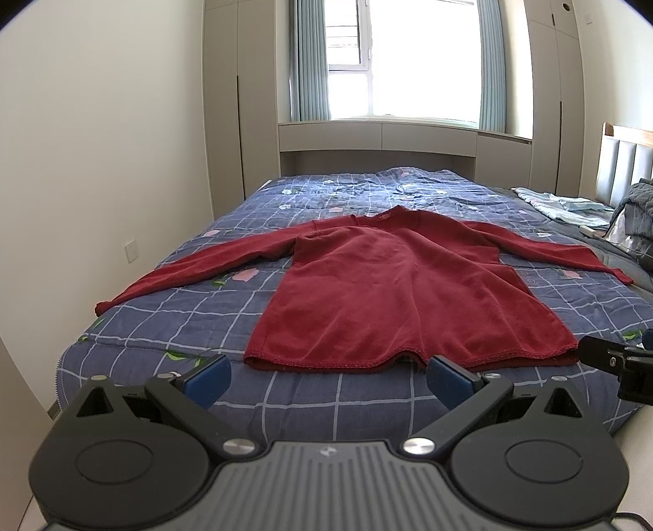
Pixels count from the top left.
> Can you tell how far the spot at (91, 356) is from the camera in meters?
approximately 0.302 m
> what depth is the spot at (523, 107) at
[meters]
approximately 1.846 m
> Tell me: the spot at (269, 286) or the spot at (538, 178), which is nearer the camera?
the spot at (269, 286)
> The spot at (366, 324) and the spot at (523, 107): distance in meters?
approximately 2.527 m
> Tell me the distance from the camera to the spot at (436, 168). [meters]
approximately 2.088 m
